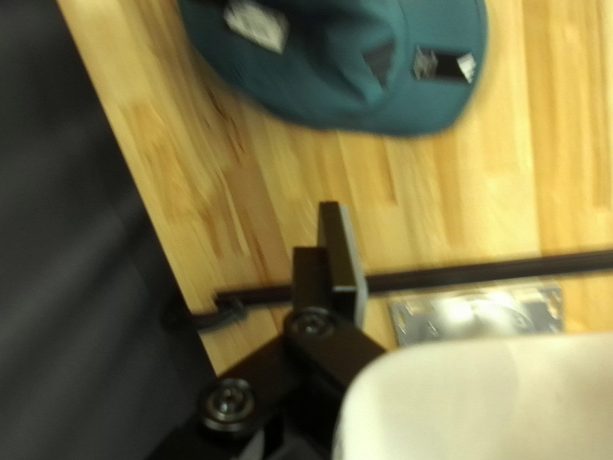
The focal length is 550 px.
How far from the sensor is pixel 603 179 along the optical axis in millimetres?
553

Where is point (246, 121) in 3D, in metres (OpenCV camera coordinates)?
(-0.064, -0.114, 0.575)

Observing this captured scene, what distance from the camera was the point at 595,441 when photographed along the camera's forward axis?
6.5 cm

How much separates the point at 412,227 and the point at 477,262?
0.083 meters

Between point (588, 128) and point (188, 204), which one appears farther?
point (188, 204)

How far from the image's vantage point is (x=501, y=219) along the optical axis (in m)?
0.588

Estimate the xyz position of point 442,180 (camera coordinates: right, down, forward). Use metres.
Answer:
(0.141, -0.051, 0.577)

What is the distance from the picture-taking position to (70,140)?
0.637 metres

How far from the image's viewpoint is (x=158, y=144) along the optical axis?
602mm

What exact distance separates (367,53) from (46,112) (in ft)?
1.206

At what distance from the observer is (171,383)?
860 mm

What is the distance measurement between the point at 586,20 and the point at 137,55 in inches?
16.59

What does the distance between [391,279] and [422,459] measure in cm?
57.8

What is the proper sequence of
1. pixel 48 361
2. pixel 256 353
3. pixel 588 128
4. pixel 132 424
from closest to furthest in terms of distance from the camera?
pixel 256 353 → pixel 588 128 → pixel 48 361 → pixel 132 424

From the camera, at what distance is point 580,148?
542 millimetres

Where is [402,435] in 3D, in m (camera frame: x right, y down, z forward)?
(0.012, 0.025, 0.067)

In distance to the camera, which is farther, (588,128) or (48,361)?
(48,361)

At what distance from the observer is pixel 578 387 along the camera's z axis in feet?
0.237

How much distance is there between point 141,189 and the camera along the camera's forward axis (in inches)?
24.94

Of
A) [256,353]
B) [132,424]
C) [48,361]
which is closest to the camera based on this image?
[256,353]

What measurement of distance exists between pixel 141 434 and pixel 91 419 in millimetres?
130

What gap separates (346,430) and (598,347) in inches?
1.48
